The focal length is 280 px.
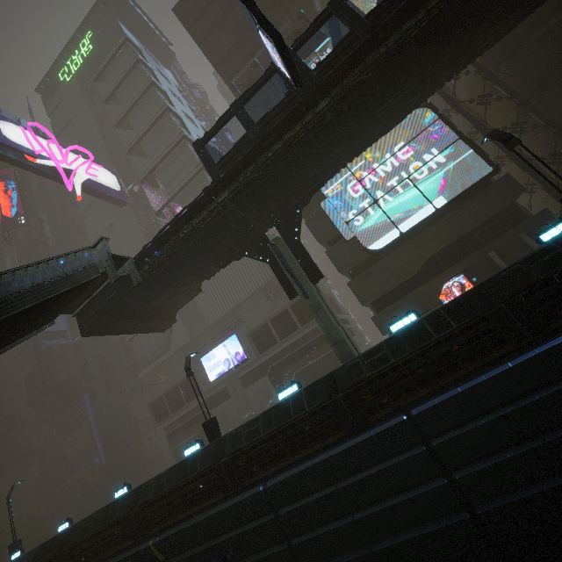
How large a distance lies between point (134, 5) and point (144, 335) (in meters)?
58.6

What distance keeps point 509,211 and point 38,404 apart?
54.2 m

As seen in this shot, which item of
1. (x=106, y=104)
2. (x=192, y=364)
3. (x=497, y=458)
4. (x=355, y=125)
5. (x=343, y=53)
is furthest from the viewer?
(x=106, y=104)

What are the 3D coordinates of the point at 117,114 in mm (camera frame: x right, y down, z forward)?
(-24751, -25149, 42469)

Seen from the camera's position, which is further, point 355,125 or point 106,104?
point 106,104

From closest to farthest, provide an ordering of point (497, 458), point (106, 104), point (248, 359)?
1. point (497, 458)
2. point (248, 359)
3. point (106, 104)

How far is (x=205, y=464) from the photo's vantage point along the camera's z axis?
487 inches

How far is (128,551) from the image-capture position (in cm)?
1281

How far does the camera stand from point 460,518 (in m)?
7.93

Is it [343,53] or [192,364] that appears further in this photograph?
[192,364]

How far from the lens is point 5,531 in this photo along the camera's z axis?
40812 millimetres

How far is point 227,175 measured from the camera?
13266 mm

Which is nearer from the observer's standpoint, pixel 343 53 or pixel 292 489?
pixel 292 489

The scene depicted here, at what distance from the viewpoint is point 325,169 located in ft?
50.8

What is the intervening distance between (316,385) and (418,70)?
14538mm

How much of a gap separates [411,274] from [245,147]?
1341 centimetres

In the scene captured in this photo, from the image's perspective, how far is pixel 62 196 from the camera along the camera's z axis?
169 ft

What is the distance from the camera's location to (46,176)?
30844 mm

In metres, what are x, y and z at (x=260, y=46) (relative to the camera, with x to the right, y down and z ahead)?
(-2.10, -23.85, 28.53)

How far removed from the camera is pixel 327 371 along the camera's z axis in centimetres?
2495

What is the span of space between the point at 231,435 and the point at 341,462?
521cm

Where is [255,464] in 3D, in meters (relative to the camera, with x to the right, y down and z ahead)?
(-1.03, 7.33, 11.20)

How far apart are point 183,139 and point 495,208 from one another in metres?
35.2
